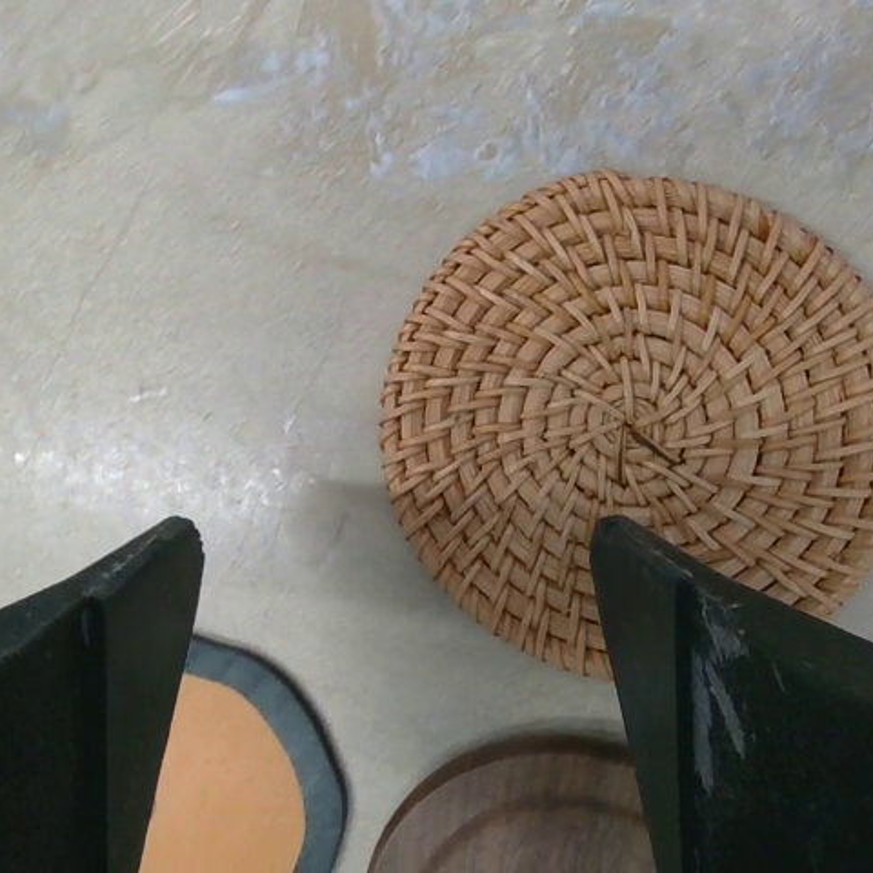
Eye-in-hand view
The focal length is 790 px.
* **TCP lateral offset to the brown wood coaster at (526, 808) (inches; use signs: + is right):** +1.0
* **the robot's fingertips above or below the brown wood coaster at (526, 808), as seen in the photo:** above
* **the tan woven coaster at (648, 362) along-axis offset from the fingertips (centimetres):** 2.6
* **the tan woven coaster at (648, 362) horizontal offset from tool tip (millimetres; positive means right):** +48
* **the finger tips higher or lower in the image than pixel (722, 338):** lower
